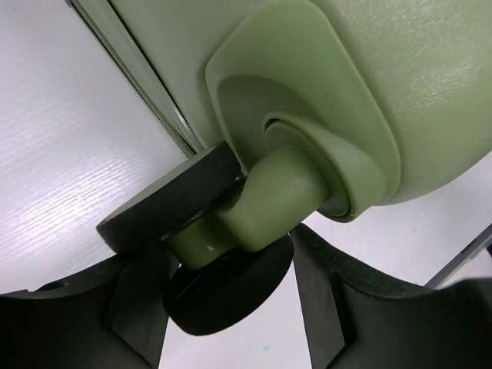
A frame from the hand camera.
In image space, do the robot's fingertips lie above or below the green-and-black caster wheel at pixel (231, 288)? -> In the picture, the robot's fingertips are above the green-and-black caster wheel at pixel (231, 288).
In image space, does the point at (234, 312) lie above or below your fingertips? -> The point at (234, 312) appears below the fingertips in the frame.
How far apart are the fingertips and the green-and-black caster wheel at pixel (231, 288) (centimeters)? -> The separation between the fingertips and the green-and-black caster wheel at pixel (231, 288) measures 4.7 centimeters.
